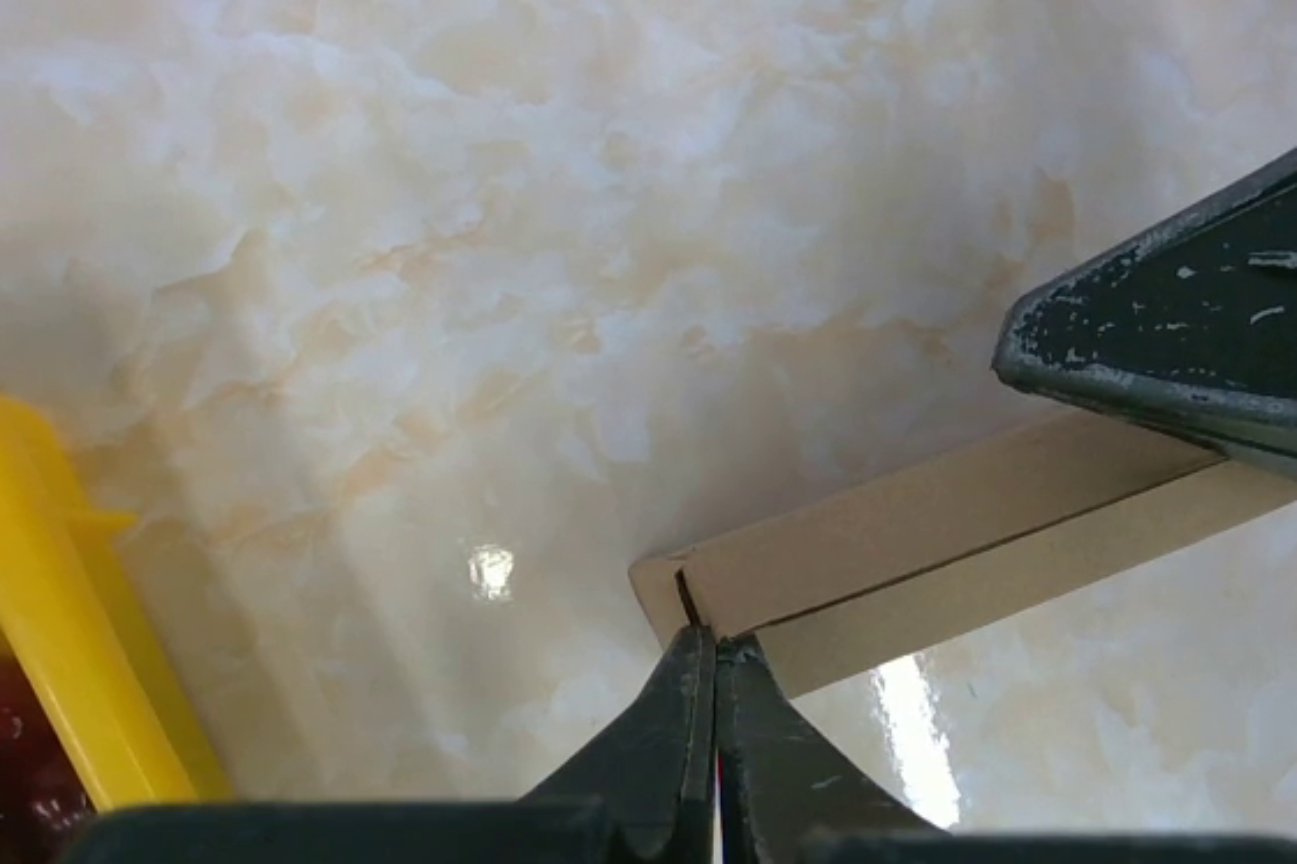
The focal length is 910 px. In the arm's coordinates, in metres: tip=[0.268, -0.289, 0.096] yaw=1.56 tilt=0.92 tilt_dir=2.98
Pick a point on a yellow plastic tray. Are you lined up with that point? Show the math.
Yellow plastic tray: pixel (47, 601)
Going straight down, the gripper lands at: (656, 621)
Gap right in the picture ≈ -0.112 m
Gap up in the picture ≈ 0.008 m
Picture right, in the arm's axes = (cos(yaw), sin(yaw)) = (cos(1.56), sin(1.56)) = (0.011, 1.000)
Picture up, in the arm's axes = (-sin(yaw), cos(yaw)) = (-1.000, 0.011)
Move = gap right × picture right + gap up × picture up = -0.112 × (0.011, 1.000) + 0.008 × (-1.000, 0.011) = (-0.009, -0.112) m
Target = tip + move = (0.268, -0.289) + (-0.009, -0.112) = (0.259, -0.401) m
Length of the move = √((-0.009)² + (-0.112)²) = 0.112 m
Lined up (within 0.02 m)? 0.112 ≥ 0.02, so no
